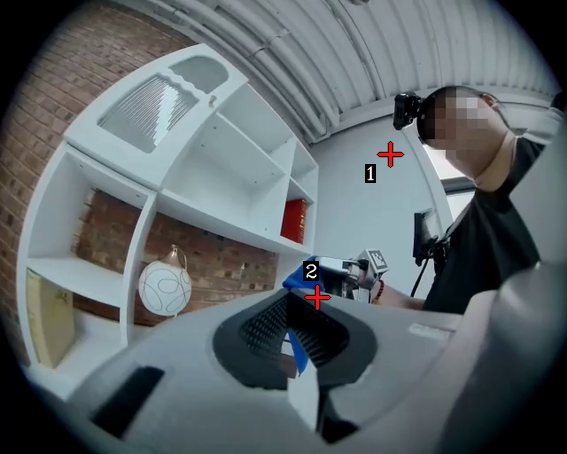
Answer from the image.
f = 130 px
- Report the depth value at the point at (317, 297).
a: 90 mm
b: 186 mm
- a: 90 mm
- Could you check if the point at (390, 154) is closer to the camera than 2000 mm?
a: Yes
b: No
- a: Yes
